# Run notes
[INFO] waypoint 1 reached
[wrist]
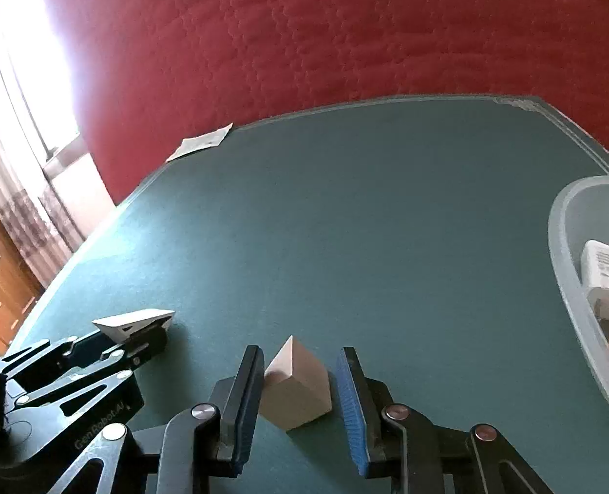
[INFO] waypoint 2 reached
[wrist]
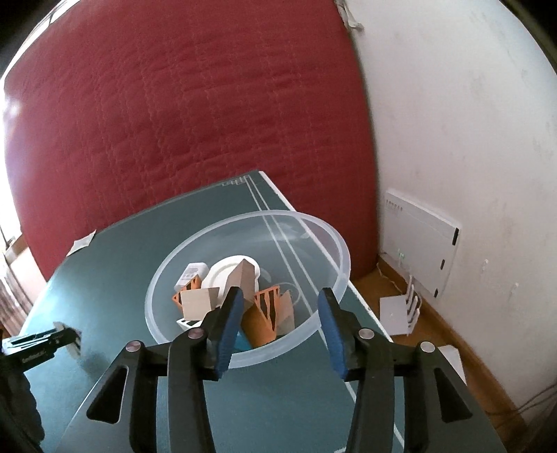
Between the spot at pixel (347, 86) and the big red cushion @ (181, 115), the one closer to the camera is the big red cushion @ (181, 115).
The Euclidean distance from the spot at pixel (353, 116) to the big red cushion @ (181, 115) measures 0.602 metres.
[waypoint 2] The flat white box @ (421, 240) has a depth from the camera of 0.702 metres.
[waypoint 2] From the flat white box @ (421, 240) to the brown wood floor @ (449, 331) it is 0.414 metres.
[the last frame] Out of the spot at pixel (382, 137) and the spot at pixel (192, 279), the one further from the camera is the spot at pixel (382, 137).
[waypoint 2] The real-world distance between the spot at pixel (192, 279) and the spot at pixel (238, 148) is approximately 0.532 metres.
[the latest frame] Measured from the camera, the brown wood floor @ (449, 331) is 0.612 metres away.
